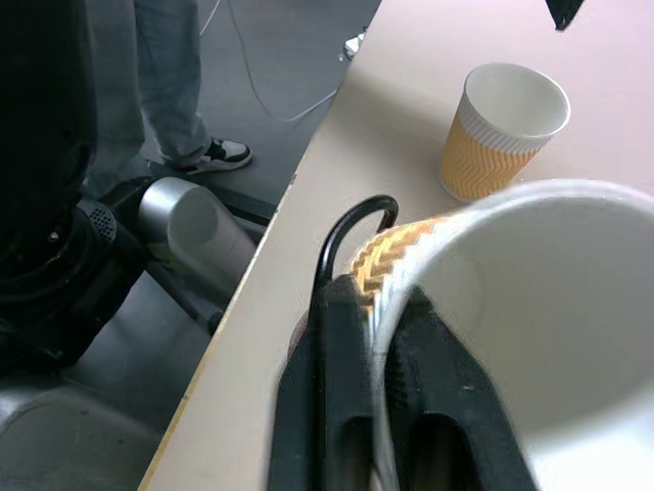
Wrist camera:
depth of the surface at (x=636, y=409): 10.4 cm
range to the surface at (x=47, y=230): 30.6 cm
3D distance between the surface at (x=428, y=55) and the surface at (x=636, y=409): 40.3 cm
